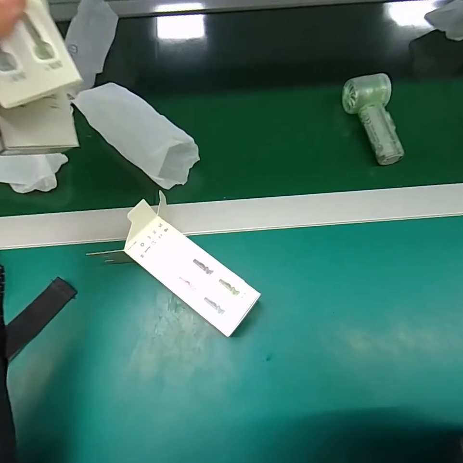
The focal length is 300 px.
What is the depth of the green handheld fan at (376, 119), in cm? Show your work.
Edges: (364, 75), (381, 165)
Actual size ≈ 11.0 cm
Size in pixels = √((381 − 364)² + (165 − 75)²) = 92 px
Distance = focal length × actual size ÷ size in pixels = 300 × 11.0 ÷ 92 = 35.9 cm
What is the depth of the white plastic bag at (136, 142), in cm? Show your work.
Edges: (79, 92), (187, 180)
Actual size ≈ 16.6 cm
Size in pixels = √((187 − 79)² + (180 − 92)²) = 139 px
Distance = focal length × actual size ÷ size in pixels = 300 × 16.6 ÷ 139 = 35.8 cm
